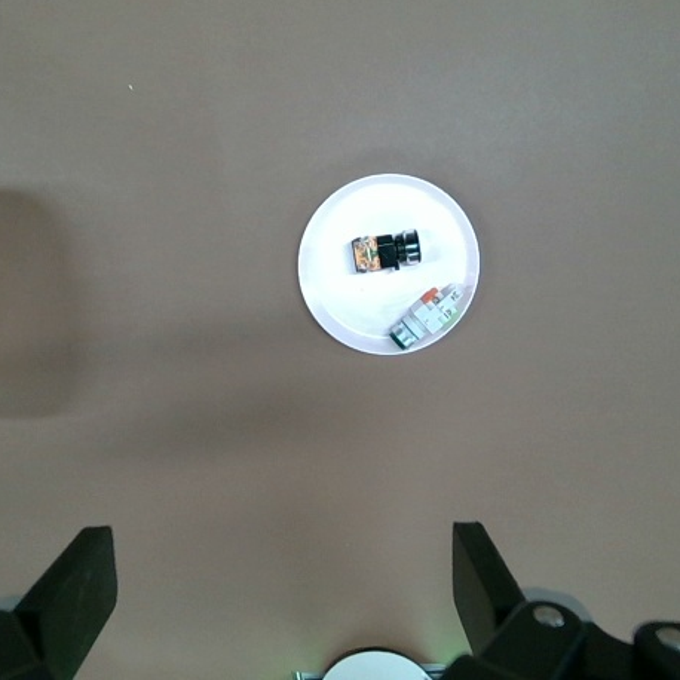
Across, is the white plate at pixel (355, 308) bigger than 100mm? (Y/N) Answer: Y
